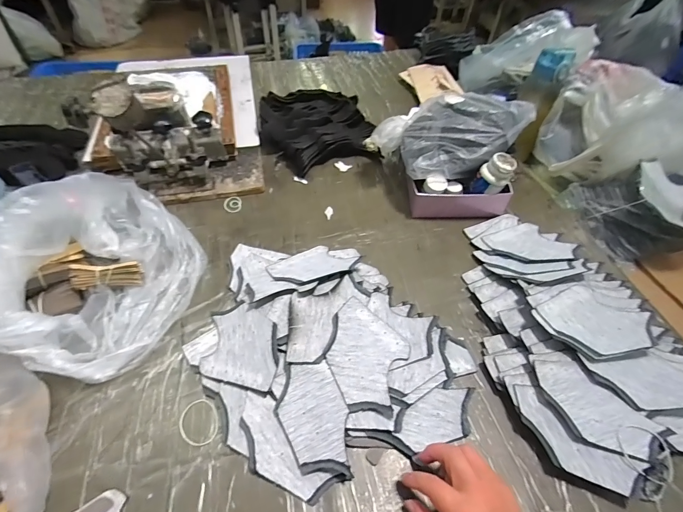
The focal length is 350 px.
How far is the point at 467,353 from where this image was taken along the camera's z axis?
473 millimetres

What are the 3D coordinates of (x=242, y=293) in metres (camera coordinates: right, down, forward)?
(-0.151, 0.057, 0.530)

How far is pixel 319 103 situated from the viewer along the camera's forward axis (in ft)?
2.645

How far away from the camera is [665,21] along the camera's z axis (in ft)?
4.138

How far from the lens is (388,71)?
0.988 metres

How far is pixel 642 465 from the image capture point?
0.370 m

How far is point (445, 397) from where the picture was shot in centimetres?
43.2

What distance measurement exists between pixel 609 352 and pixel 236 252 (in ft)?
1.784

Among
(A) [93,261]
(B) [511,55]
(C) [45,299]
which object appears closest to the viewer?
(C) [45,299]

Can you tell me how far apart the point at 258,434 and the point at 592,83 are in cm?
81.3

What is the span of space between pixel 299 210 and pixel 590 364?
0.496 meters

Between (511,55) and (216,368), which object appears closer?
(216,368)

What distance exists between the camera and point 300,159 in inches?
27.42

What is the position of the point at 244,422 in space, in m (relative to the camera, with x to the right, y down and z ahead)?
(-0.115, 0.197, 0.413)

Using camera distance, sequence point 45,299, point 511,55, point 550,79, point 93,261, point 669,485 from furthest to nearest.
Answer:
point 511,55, point 550,79, point 93,261, point 45,299, point 669,485

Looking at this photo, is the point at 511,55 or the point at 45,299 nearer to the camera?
the point at 45,299

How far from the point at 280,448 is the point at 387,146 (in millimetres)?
499

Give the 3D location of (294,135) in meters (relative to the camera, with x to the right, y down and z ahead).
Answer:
(-0.101, -0.260, 0.751)

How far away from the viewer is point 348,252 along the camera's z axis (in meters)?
0.571

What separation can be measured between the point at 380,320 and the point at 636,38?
1.658 m

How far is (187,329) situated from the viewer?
0.497 meters

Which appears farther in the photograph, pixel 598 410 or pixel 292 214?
pixel 292 214

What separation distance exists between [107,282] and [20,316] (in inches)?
4.79
